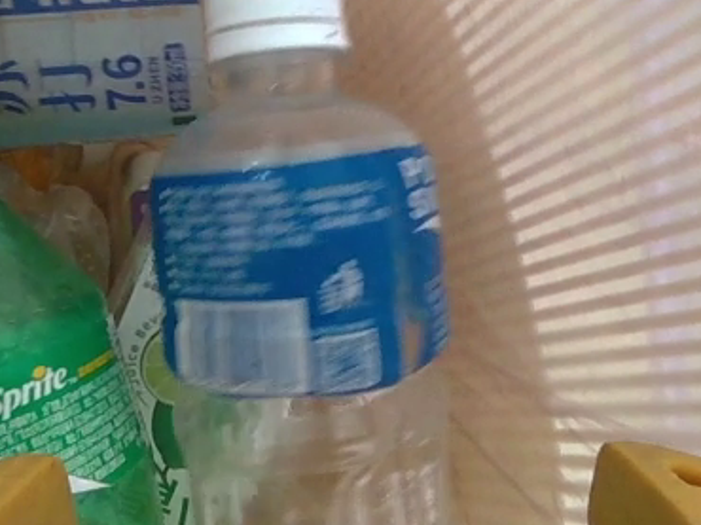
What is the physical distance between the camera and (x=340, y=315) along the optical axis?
14.1cm

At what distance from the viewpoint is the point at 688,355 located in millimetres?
151

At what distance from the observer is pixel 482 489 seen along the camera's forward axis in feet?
0.642

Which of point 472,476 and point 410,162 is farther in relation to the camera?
point 472,476

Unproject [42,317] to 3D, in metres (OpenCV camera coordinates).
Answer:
(-0.062, 0.011, 0.148)

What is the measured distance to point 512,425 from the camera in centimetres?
19.0

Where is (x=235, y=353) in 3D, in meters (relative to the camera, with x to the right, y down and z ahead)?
(-0.022, 0.017, 0.145)

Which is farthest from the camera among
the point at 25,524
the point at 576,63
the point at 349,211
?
the point at 576,63

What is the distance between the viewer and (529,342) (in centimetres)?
18.5

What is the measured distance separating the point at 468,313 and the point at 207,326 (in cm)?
8.2

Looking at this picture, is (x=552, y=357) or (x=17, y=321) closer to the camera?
(x=17, y=321)

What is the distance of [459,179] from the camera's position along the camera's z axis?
0.643 ft

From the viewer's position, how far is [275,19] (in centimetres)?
14.7

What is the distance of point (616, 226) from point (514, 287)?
0.034m

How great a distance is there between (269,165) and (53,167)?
8.2cm

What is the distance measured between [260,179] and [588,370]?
0.086 meters

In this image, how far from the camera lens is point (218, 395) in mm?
149

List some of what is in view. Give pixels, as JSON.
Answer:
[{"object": "soda water bottle", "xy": [33, 35]}]
